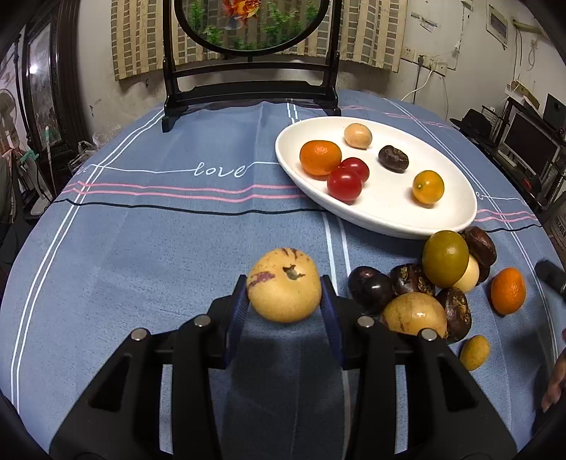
1. Which way should the white plate at x=386, y=208 slide to get closer to the centre of the photo, left or right? Answer in JSON.
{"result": "left"}
2. If you stood in front of the camera looking at it, would the white plate at x=386, y=208 be on your right? Answer in JSON.
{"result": "no"}
